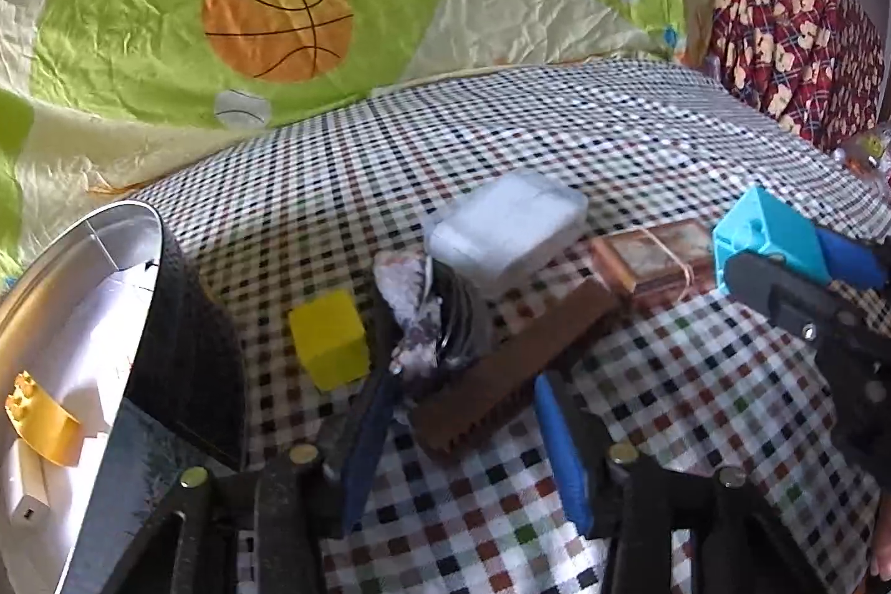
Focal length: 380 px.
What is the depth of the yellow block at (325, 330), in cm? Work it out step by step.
Physical size ≈ 3.7 cm
Endpoints: (313, 299), (347, 383)
Size in pixels = √((347 - 313)² + (383 - 299)²) = 91 px
Distance from the camera = focal length · physical size / size in pixels = 380 · 3.7 / 91 = 15.5 cm
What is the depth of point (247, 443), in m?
0.132
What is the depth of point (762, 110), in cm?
53.9
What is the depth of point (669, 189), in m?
0.240
